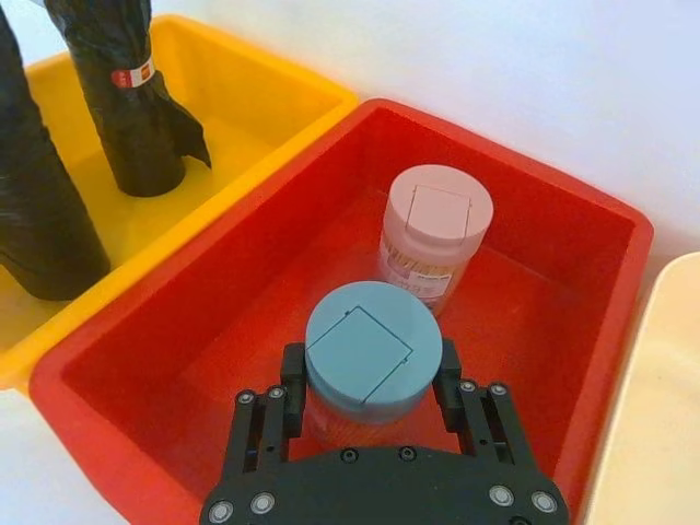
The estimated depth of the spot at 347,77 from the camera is 0.30 meters.
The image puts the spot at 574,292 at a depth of 0.26 meters.
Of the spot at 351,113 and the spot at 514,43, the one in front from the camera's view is the spot at 514,43.
